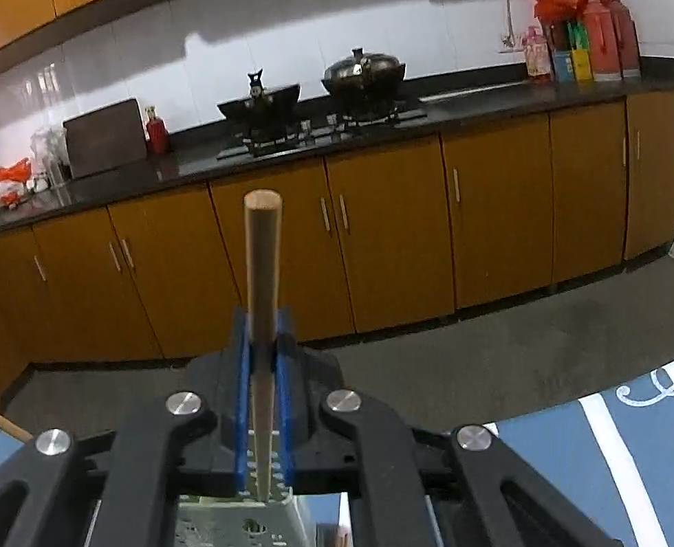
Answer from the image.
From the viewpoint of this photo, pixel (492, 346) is 1.43 m away.
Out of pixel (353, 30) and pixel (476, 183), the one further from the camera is pixel (353, 30).
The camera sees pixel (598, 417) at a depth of 0.37 m.
